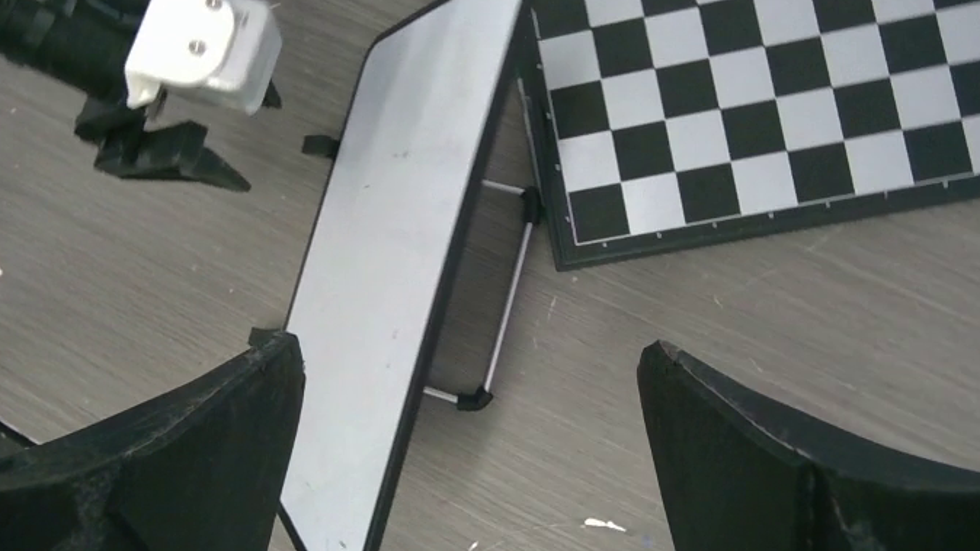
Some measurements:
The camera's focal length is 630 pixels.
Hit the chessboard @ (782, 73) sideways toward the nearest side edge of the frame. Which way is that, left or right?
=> Right.
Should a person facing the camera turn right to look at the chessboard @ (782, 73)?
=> No.
